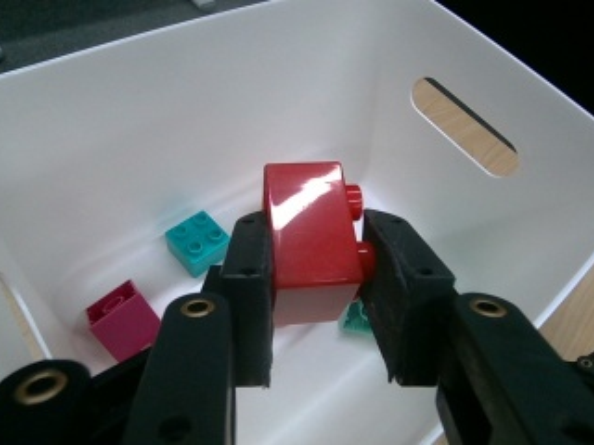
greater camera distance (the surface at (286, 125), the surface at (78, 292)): The surface at (286, 125).
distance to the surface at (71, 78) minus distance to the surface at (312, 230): 5.7 centimetres.
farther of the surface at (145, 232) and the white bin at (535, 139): The surface at (145, 232).
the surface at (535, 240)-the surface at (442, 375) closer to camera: The surface at (442, 375).
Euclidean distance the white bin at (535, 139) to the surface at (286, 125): 15.2 centimetres.
